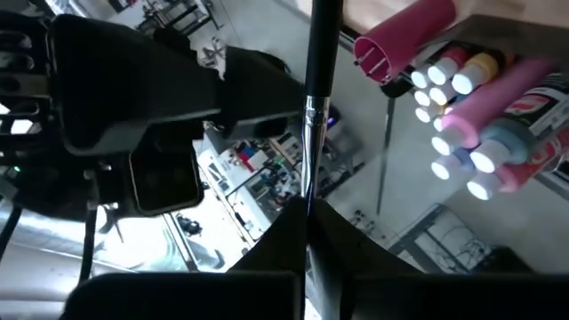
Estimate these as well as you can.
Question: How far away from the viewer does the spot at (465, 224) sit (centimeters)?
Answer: 270.9 cm

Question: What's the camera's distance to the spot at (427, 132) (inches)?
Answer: 88.3 in

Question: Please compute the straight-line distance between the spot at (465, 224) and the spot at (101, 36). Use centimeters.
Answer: 320.6 cm

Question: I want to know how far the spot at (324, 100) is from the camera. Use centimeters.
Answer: 8.5 cm

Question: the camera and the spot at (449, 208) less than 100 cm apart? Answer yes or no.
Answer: No

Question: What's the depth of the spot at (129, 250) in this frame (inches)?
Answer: 142.4 in

